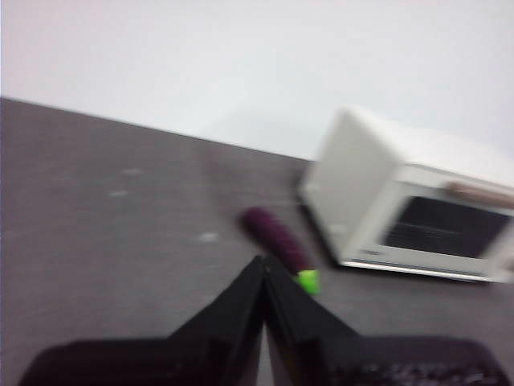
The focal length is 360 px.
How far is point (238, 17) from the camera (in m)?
0.686
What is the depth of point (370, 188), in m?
0.492
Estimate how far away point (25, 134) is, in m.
0.572
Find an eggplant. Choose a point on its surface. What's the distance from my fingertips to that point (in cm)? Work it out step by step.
Where the fingertips would meet: pixel (265, 281), depth ≈ 12.3 cm
Eggplant: pixel (278, 240), depth ≈ 51.0 cm
Ahead = object depth - fingertip depth = 51.0 - 12.3 = 38.7 cm
Right of the fingertips ≈ 2.0 cm
Down from the fingertips ≈ 3.7 cm
Distance = √(ahead² + right² + down²) = √(38.7² + 2.0² + 3.7²) = 38.9 cm
